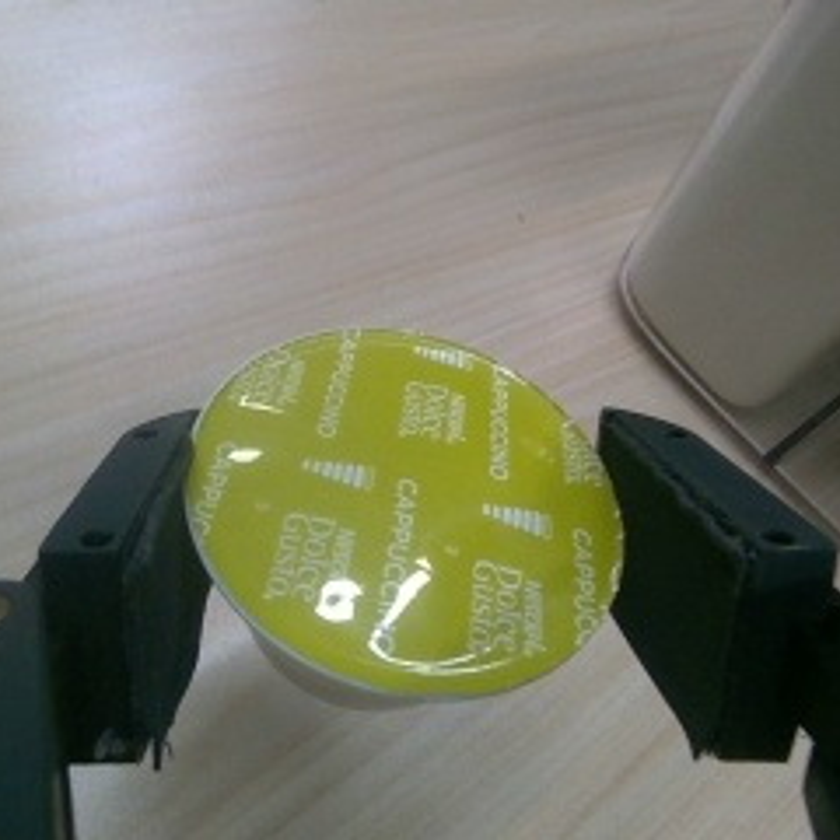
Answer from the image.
How far away does the yellow foil lid at (x=400, y=502) sit from the point where this was shot? -> It's roughly 8.3 cm from the lens.
how wide the yellow foil lid at (x=400, y=502) is? -> Probably around 4.8 cm.
